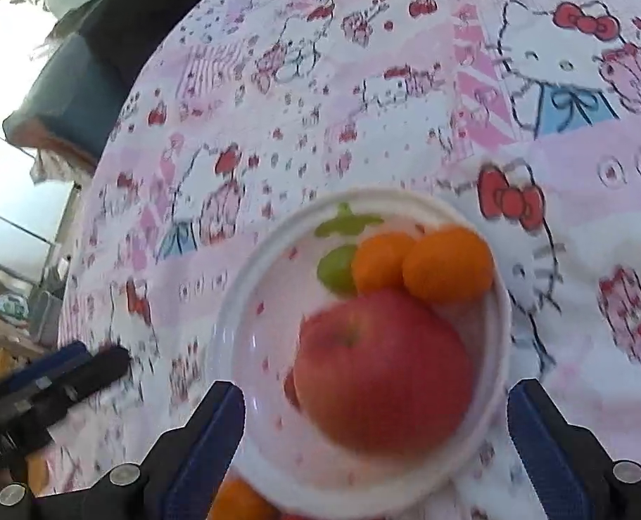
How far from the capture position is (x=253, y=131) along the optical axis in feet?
1.29

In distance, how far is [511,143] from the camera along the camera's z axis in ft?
0.73

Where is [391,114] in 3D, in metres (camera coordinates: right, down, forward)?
(0.049, -0.105, 0.299)

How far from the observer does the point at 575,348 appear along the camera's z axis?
6.88 inches

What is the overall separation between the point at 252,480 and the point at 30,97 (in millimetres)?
556

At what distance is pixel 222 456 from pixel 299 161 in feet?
0.89

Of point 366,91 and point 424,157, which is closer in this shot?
point 424,157

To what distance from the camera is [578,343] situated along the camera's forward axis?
17.5 centimetres

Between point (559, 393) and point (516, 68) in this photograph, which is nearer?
point (559, 393)

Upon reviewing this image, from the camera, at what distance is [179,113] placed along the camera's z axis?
47.1cm

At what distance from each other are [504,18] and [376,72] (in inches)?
4.48

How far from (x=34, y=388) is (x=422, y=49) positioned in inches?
13.51

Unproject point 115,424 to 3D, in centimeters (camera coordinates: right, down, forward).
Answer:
(-18.3, 13.9, 33.0)

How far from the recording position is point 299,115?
364mm

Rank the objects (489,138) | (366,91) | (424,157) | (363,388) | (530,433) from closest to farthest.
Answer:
1. (530,433)
2. (363,388)
3. (489,138)
4. (424,157)
5. (366,91)

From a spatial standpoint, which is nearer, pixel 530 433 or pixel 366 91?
pixel 530 433

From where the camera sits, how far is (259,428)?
264 mm

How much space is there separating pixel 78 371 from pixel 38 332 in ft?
5.12

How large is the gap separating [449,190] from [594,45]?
142 mm

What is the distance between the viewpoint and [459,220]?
224 mm

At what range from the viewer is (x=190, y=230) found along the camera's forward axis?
362mm

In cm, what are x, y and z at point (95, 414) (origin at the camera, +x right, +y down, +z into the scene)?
(-21.9, 14.2, 35.5)

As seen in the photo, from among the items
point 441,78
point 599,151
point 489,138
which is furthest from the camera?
point 441,78
